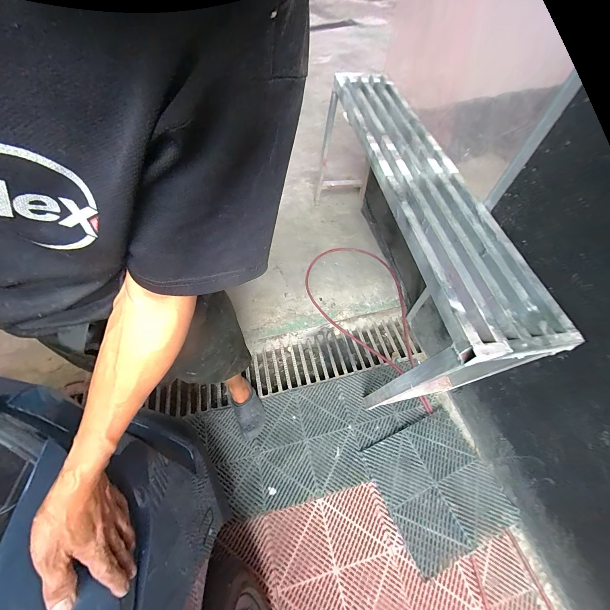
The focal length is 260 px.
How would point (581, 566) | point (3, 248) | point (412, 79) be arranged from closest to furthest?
point (3, 248), point (581, 566), point (412, 79)

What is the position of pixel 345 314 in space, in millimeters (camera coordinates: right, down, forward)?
(212, 48, 1371)

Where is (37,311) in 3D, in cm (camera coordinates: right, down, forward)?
(-27.2, 0.6, 26.2)

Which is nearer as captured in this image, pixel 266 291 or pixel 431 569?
pixel 431 569

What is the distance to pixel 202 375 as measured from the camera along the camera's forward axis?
62.4 cm

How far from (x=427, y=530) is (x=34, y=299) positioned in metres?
1.240

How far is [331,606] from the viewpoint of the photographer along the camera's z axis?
824 millimetres

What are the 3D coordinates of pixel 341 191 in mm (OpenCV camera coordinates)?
(273, -851, 1934)

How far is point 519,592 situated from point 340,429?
0.740m

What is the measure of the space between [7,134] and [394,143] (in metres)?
1.119

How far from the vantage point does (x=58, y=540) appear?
0.909ft

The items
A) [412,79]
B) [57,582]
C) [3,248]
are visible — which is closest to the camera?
[3,248]

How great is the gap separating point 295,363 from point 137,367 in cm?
102.1

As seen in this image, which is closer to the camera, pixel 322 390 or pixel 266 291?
pixel 322 390

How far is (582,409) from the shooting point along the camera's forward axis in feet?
2.188

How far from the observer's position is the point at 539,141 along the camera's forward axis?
0.678 metres

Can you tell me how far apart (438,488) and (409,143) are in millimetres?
1296

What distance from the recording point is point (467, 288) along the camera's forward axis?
598mm

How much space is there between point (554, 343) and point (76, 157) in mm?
776

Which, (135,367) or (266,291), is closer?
(135,367)

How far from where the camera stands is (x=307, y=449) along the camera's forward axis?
1038mm

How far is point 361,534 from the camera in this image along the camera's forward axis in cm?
91.1

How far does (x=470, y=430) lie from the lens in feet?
3.495
